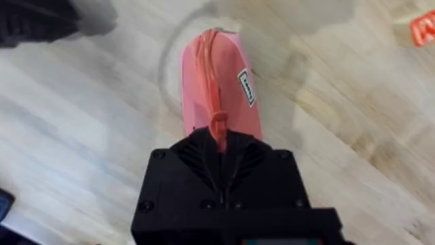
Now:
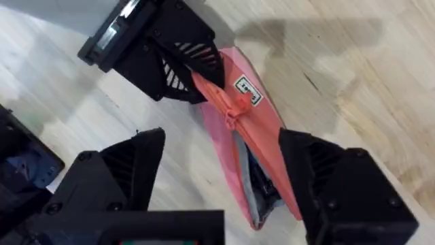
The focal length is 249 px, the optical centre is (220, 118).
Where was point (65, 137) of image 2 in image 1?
[7, 169]
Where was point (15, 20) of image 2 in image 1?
out of view
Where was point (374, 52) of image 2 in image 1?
[303, 25]
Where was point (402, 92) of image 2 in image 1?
[339, 61]
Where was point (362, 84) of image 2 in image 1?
[298, 60]
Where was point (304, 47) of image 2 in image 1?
[233, 32]
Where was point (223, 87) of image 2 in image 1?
moved
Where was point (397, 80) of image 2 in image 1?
[332, 50]
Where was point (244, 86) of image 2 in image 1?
moved
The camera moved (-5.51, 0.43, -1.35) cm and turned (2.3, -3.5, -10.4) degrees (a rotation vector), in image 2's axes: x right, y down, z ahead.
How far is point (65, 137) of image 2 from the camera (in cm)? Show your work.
In image 1: (7, 169)
Lens distortion: small
Corrected for the turn = (7, 169) rotated by (-2.3, 3.5, 10.4) degrees = (25, 140)
Disparity in x = 25 - 65 = -40 px
Pixels from centre = 25 - 220 = -195 px
Depth = (focal length * move right - pixels from centre * move ahead) / disparity = (249 * (-5.51) - (-195) * (-1.35)) / (-40) = (-1371.99 - 263.25) / (-40) = -1635.24 / (-40) = 40.9 cm
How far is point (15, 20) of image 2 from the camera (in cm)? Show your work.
In image 1: out of view, so can't triangulate
Depth by eye: about 35.9 cm
